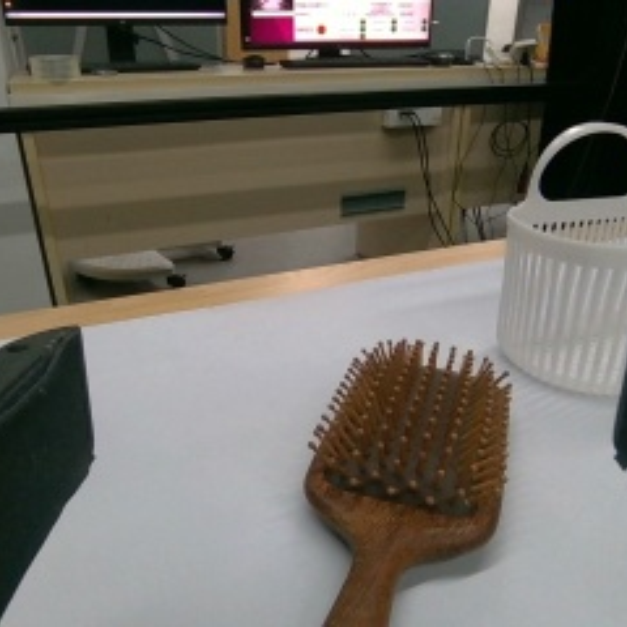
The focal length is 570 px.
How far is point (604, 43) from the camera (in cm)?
137.7
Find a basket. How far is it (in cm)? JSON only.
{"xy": [625, 259], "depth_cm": 28.7}
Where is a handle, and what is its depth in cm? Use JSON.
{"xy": [596, 126], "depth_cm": 35.2}
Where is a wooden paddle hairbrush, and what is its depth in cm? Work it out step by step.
Position in the image: (406, 468)
Opposite edges: (306, 479), (502, 490)
Apparent size = √((502 - 306)² + (490 - 479)²) = 196 px
Real size ≈ 8.1 cm
Distance from the camera = focal length × real size / apparent size = 570 × 8.1 / 196 = 23.6 cm
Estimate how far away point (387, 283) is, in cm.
48.7
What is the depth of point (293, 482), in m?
0.27
